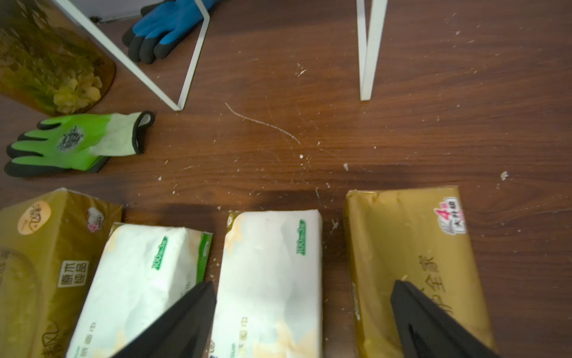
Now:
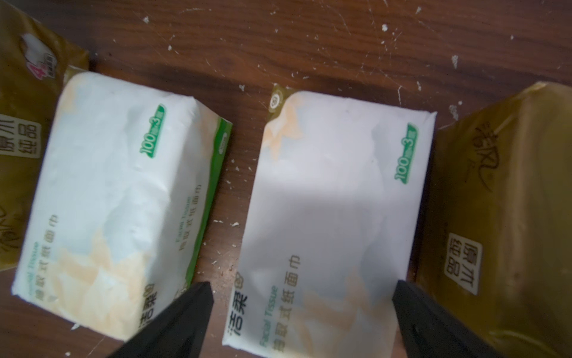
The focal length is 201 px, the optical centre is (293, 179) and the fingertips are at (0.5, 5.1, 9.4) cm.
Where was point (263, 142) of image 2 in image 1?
[224, 246]
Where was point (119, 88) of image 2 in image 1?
[142, 230]
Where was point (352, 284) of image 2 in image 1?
[281, 330]
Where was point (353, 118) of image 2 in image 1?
[270, 222]
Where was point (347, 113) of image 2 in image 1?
[267, 220]
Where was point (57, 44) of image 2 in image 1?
[106, 207]
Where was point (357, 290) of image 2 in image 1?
[284, 333]
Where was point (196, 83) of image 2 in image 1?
[189, 211]
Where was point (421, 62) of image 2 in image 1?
[326, 171]
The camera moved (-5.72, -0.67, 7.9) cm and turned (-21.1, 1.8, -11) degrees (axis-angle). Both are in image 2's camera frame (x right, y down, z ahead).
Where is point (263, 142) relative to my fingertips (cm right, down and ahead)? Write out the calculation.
In image 1: (224, 246)
Lens distortion: small
With the camera's turn undone = (224, 246) rotated by (21.1, -1.8, 11) degrees = (215, 156)
Disparity in x = 215 − 263 = -48 px
Pixels from centre = 215 − 293 = -78 px
Depth = (focal length × move right − pixels from centre × move ahead) ÷ disparity = (201 × (-5.72) − (-78) × 7.9) ÷ (-48) = (-1149.72 − (-616.2)) ÷ (-48) = -533.52 ÷ (-48) = 11.1 cm
Right of the camera ≈ -1.6 cm
Down from the camera ≈ -1.9 cm
Offset = (right, down, depth) − fingertips = (-1.6, -1.9, 11.1) − (0.5, 5.1, 9.4) = (-2.1, -7.0, 1.7) cm
Is that point where the fingertips would close? no
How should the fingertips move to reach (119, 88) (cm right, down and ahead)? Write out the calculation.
In image 1: (142, 230)
Lens distortion: small, but non-square pixels can throw off triangulation
Estimated depth ≈ 12.0 cm
Right of the camera ≈ -10.4 cm
Down from the camera ≈ -5.1 cm
Offset = (right, down, depth) − fingertips = (-10.4, -5.1, 12.0) − (0.5, 5.1, 9.4) = (-10.9, -10.2, 2.6) cm
Is that point where the fingertips would close? no
